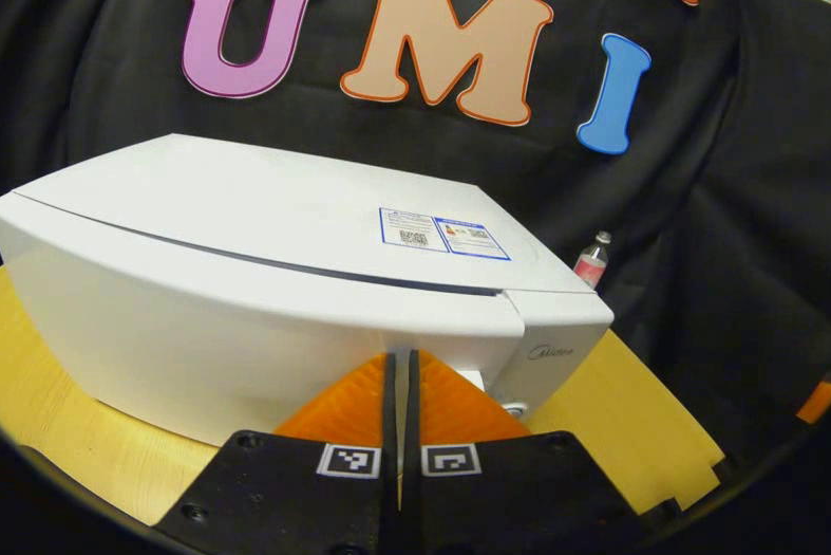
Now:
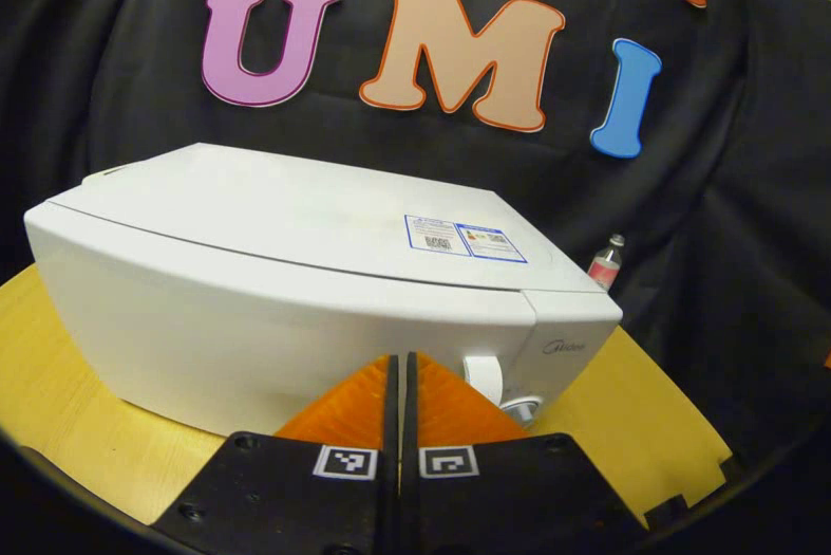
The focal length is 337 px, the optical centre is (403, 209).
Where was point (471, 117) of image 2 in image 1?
[455, 110]
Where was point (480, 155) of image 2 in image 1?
[463, 149]
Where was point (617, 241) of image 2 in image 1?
[603, 238]
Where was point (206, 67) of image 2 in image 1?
[187, 58]
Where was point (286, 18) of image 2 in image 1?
[269, 8]
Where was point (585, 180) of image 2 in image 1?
[570, 175]
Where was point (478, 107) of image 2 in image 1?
[462, 100]
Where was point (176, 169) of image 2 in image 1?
[150, 160]
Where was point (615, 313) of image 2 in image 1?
[605, 316]
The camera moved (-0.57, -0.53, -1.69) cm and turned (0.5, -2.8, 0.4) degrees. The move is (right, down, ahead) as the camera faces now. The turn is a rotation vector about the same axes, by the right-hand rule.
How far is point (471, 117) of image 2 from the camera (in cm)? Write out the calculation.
In image 1: (455, 110)
Lens distortion: too large to triangulate
Estimated depth ≈ 58.9 cm
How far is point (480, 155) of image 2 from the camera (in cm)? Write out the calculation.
In image 1: (463, 149)
Lens distortion: too large to triangulate
Estimated depth ≈ 61.5 cm
